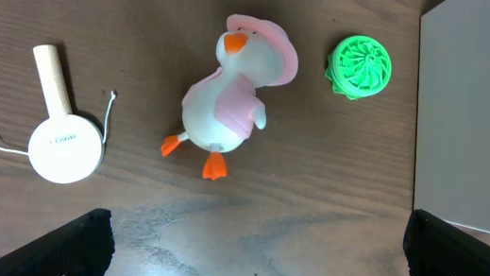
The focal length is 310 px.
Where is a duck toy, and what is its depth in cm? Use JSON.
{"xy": [224, 109], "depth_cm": 20.5}
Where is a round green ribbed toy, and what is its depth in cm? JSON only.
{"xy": [358, 73], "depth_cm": 25.1}
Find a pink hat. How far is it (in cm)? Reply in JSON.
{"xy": [238, 21], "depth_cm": 22.4}
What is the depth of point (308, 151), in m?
0.261
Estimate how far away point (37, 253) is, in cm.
6.5
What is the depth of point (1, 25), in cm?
23.7
